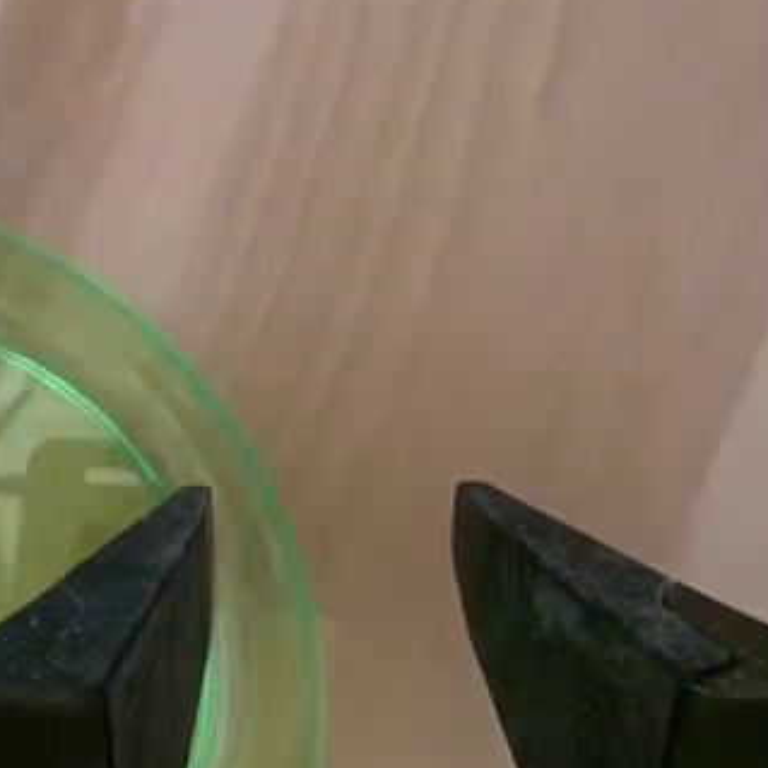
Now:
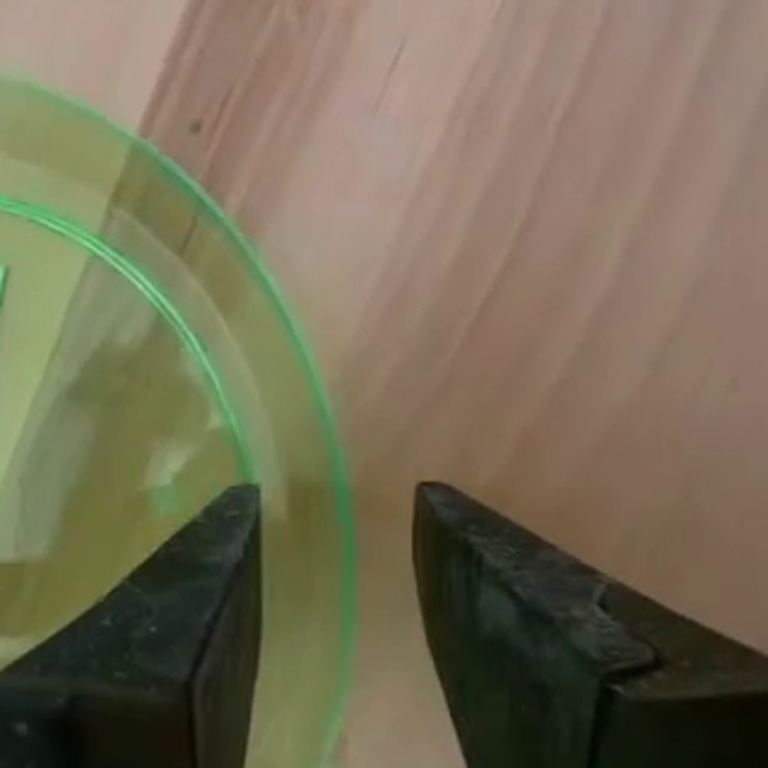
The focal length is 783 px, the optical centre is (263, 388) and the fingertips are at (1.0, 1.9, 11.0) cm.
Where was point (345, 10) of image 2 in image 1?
[116, 96]
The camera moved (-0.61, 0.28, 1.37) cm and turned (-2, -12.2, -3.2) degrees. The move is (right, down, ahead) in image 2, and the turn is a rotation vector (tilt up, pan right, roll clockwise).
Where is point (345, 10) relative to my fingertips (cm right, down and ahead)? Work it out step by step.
In image 1: (116, 96)
Lens distortion: small
Without the rotation = (116, 96) rotated by (2, 12.2, 3.2) degrees = (301, 66)
Shift in y = 66 - 10 = 56 px
Pixels from centre = 66 - 388 = -322 px
Depth = (focal length × move down - pixels from centre × move ahead) / shift = (783 × 0.28 - (-322) × 1.37) / 56 = (219.24 - (-441.14)) / 56 = 660.38 / 56 = 11.8 cm
Right of the camera = (x - centre x) × depth / focal length = (345 - 263) × 11.8 / 783 = 1.2 cm
Down from the camera = (y - centre y) × depth / focal length = (10 - 388) × 11.8 / 783 = -5.7 cm
From the fingertips = (right, down, depth) - fingertips = (1.2, -5.7, 11.8) - (1.0, 1.9, 11.0) = (0.2, -7.6, 0.8) cm
Between the fingers? no
